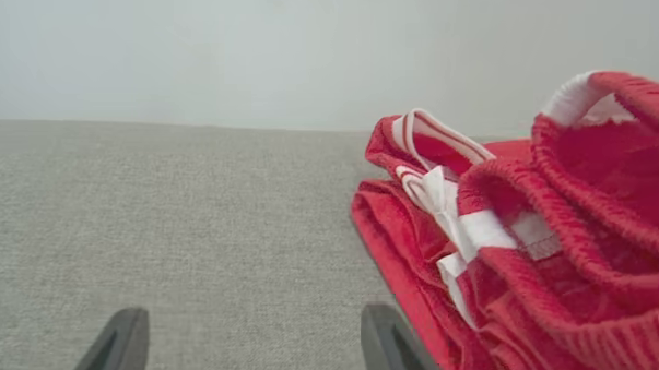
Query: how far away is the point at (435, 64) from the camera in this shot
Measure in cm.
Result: 54.6
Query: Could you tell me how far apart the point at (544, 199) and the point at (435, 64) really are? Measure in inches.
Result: 15.1
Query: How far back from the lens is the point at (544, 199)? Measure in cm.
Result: 18.1
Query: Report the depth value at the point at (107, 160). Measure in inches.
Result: 11.4
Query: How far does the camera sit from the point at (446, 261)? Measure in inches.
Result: 8.1
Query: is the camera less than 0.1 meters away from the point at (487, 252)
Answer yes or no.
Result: No
